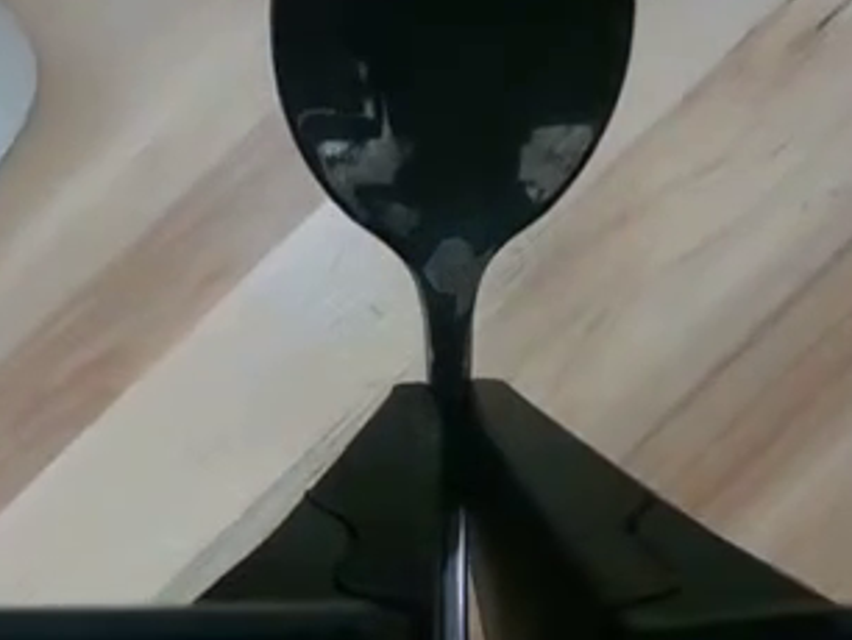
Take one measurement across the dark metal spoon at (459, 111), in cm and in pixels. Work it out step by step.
True size ≈ 3.6 cm
Endpoints: (285, 111), (613, 111)
Apparent size = 613 - 285 = 328 px
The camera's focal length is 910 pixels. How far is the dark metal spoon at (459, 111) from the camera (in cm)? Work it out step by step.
Depth = focal length * true size / apparent size = 910 * 3.6 / 328 = 10.0 cm
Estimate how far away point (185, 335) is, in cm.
23.7
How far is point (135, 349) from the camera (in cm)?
23.8
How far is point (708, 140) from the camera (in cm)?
22.8
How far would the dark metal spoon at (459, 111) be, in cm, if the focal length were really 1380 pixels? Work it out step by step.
Depth = focal length * true size / apparent size = 1380 * 3.6 / 328 = 15.1 cm
